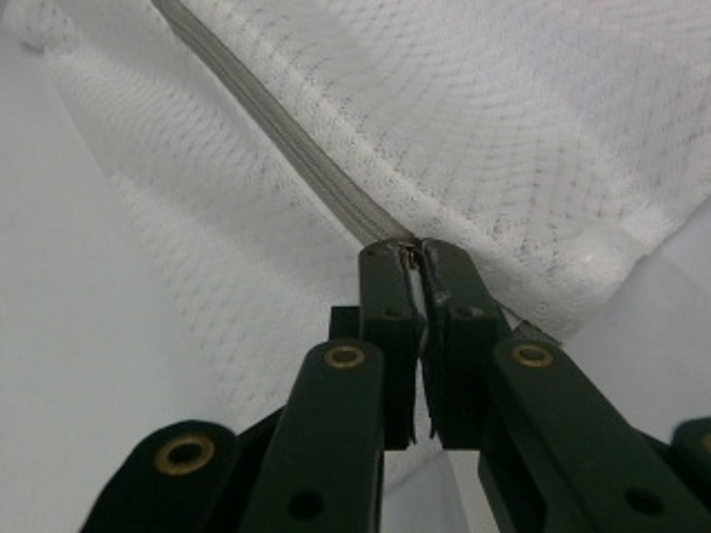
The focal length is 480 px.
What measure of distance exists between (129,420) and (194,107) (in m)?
0.114

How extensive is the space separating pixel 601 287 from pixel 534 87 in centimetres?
7.7

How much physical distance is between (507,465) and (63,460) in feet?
0.479

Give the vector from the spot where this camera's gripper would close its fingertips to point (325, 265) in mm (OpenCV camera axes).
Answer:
(-24, -7, 33)

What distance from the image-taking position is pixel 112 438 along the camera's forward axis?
152 millimetres

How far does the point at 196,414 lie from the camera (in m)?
0.146

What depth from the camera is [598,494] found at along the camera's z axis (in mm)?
46

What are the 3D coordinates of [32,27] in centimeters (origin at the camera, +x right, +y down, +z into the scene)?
(-16.2, -12.0, 25.0)

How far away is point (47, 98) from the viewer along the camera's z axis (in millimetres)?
230

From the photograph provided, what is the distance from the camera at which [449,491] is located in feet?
0.382

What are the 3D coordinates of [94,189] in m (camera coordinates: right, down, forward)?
(-0.104, -0.031, 0.197)

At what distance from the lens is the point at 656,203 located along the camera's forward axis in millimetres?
126

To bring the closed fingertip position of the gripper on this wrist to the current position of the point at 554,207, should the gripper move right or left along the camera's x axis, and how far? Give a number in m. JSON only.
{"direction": "right", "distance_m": 0.039}

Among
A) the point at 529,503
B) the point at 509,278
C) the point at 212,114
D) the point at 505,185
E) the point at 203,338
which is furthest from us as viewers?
the point at 212,114

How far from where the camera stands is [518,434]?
6.0cm

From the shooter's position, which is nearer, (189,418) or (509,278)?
(509,278)

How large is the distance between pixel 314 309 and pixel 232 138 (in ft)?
0.236

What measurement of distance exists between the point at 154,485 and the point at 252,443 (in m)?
0.013

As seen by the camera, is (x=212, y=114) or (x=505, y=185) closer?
(x=505, y=185)

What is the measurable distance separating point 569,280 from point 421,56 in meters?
0.104

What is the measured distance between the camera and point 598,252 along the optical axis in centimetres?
11.6

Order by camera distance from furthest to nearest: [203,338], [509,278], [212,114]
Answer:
[212,114] → [203,338] → [509,278]

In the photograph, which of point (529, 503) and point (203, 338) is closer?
point (529, 503)

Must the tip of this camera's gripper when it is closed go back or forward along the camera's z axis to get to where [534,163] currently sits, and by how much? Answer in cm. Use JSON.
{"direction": "forward", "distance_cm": 2.3}

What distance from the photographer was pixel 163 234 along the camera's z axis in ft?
0.581

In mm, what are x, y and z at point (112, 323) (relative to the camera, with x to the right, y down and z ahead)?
(-83, 19, 169)

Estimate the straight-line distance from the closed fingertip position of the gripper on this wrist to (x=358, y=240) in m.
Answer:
0.034
